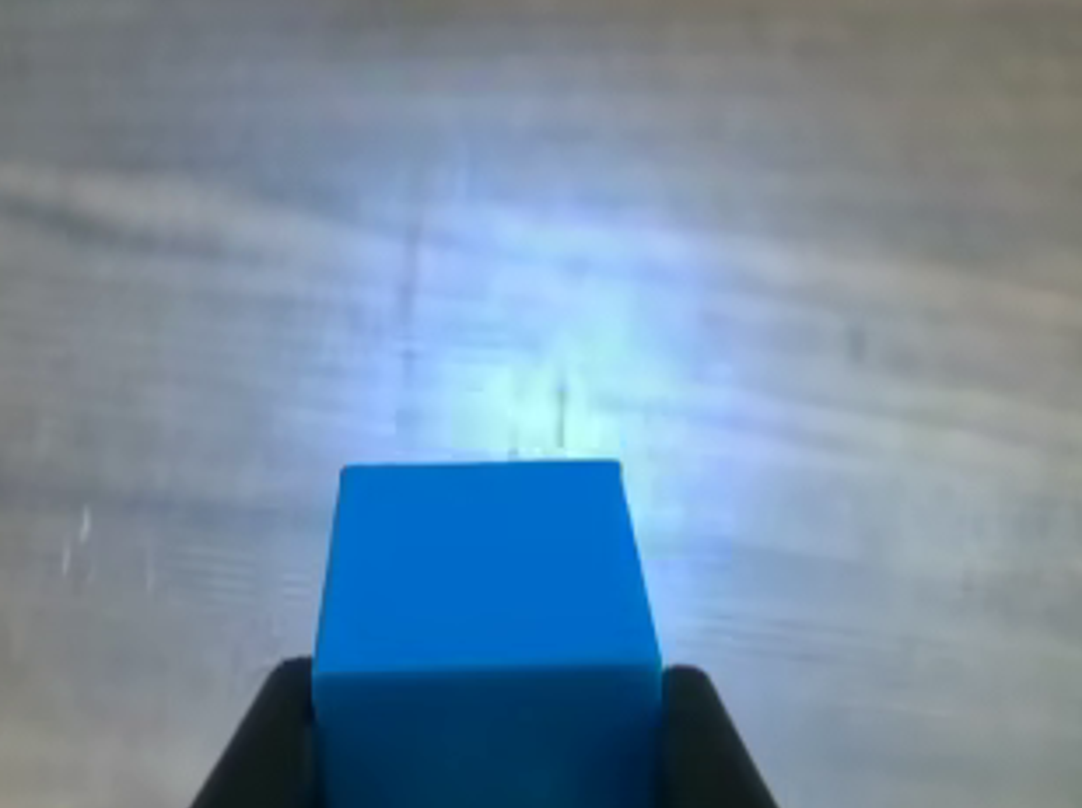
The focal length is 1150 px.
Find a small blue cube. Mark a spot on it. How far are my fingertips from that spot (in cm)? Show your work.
Where the fingertips would meet: at (506, 713), depth ≈ 9.9 cm
Small blue cube: at (488, 662), depth ≈ 8.3 cm
Ahead = object depth − fingertip depth = 8.3 − 9.9 = -1.6 cm
Right of the fingertips ≈ -0.1 cm
Down from the fingertips ≈ -0.9 cm
Total distance = √(ahead² + right² + down²) = √((-1.6)² + (-0.1)² + (-0.9)²) = 1.8 cm
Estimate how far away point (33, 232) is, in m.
0.25
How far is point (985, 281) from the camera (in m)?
0.25
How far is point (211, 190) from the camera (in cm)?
24.9
